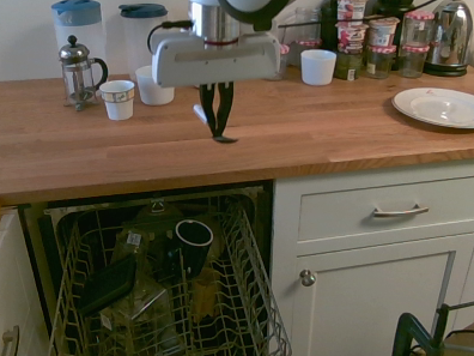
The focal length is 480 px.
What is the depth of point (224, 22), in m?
0.694
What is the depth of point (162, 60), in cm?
71.8
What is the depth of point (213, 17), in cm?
69.0
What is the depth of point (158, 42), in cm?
71.7
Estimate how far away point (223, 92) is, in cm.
78.4
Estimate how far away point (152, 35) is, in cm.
71.2
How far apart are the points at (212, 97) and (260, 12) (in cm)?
23.3
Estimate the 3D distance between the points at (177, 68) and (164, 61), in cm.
2.4
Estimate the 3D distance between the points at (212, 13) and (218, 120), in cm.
19.7
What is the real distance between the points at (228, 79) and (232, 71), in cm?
1.9
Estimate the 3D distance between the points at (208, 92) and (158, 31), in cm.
12.9
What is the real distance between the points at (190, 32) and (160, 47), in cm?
5.0
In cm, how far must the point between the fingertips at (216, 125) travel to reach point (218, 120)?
1.2
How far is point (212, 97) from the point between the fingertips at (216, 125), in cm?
6.0
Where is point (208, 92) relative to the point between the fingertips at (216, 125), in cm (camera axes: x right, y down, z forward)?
-1.0, -5.2, -4.6
